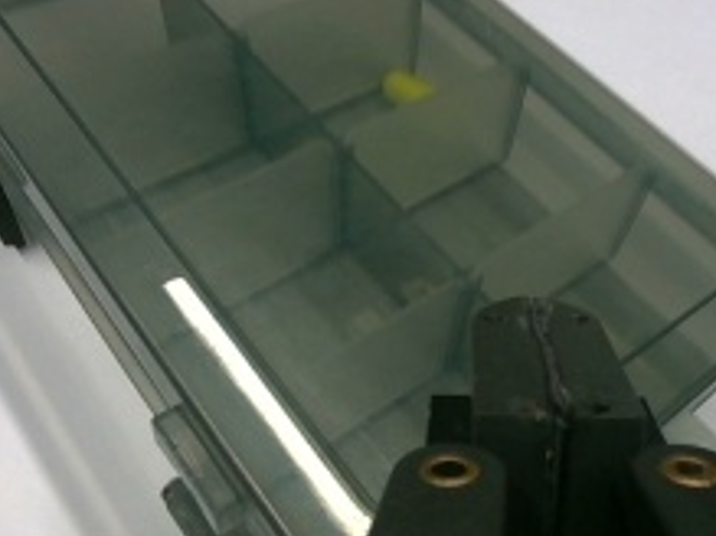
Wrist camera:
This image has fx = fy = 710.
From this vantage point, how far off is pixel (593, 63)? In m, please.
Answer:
about 0.266m
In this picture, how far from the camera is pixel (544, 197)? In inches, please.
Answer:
about 8.8in
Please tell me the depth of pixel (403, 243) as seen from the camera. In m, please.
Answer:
about 0.173m
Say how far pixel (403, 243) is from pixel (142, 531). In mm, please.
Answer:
about 88mm
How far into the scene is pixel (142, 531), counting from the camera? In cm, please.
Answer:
about 16.3cm
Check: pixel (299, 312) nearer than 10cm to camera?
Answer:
no
